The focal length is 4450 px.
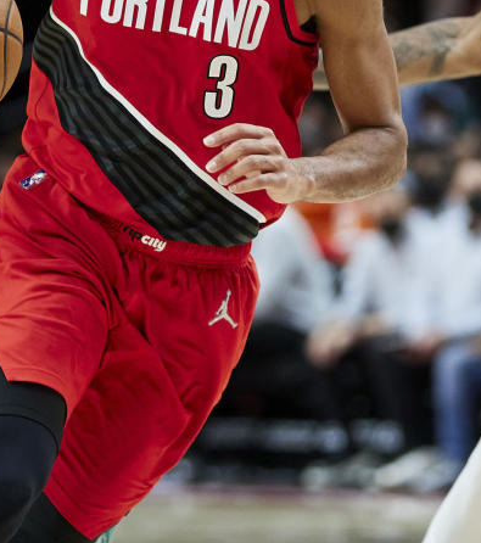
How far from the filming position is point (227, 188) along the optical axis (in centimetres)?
859

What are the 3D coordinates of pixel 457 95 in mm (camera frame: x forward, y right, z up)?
(30291, 1476, 1198)

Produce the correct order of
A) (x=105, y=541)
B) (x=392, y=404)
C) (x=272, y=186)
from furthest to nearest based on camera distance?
(x=392, y=404) > (x=105, y=541) > (x=272, y=186)

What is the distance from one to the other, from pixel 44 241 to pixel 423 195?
62.4 feet

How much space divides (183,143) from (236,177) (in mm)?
894

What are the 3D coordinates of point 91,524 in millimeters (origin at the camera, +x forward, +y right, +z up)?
(8977, -300, -510)

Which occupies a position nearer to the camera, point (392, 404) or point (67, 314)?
point (67, 314)

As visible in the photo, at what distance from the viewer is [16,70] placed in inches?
341

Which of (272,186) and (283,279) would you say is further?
(283,279)

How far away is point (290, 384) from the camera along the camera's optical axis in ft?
92.1

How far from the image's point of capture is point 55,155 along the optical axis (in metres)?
8.84

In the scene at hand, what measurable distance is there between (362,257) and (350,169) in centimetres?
1914

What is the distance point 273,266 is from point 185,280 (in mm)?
18759

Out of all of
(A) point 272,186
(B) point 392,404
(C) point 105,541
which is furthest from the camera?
(B) point 392,404

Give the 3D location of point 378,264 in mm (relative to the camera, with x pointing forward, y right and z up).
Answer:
(27432, 848, 41)

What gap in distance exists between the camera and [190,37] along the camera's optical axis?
8706mm

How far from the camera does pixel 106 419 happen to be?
893 cm

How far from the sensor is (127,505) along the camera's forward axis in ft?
29.8

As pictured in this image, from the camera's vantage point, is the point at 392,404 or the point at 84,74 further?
the point at 392,404

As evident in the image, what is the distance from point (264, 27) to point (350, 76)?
0.23 m

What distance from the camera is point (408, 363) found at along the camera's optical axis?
88.1 feet

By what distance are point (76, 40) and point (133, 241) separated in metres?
0.42

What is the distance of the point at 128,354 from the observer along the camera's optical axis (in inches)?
347
